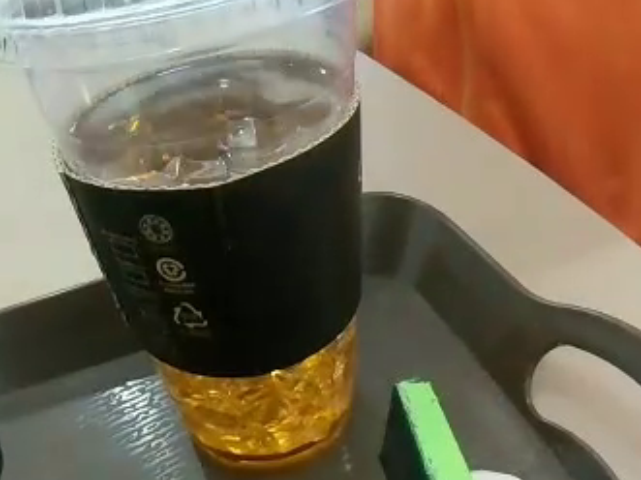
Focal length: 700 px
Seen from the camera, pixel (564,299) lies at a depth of 10.4 in.
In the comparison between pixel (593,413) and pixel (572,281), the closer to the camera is pixel (593,413).
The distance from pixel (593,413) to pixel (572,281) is 2.8 in.
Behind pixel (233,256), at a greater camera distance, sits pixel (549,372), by 2.9 in.
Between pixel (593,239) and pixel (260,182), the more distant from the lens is pixel (593,239).
